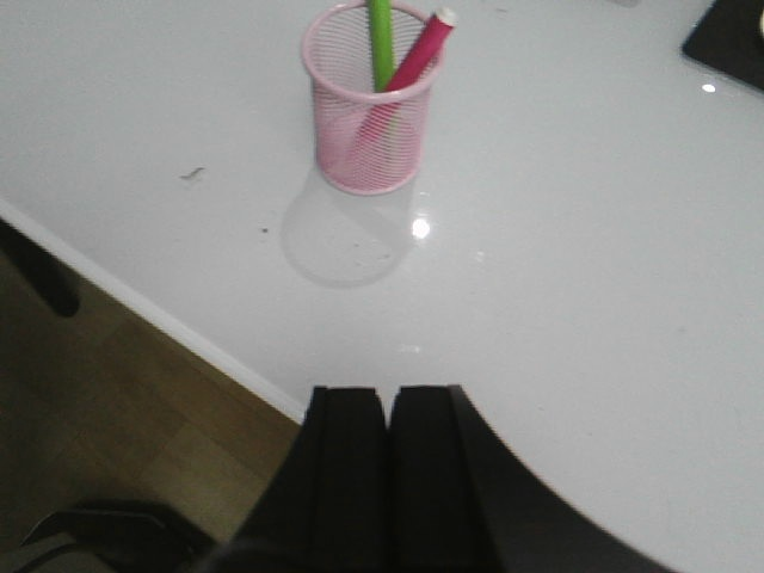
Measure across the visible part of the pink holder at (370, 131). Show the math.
Physical size: about 7.4 cm
Opposite edges: (313, 105), (428, 89)
Size in the image = sqrt((428 - 313)^2 + (105 - 89)^2) = 116 px
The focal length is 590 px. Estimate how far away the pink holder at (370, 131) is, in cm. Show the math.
Depth = focal length * physical size / size in the image = 590 * 7.4 / 116 = 37.6 cm
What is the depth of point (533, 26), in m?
0.526
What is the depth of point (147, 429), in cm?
109.6
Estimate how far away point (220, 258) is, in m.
0.403
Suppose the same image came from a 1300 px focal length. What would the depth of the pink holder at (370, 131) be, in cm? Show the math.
Depth = focal length * physical size / size in the image = 1300 * 7.4 / 116 = 82.9 cm
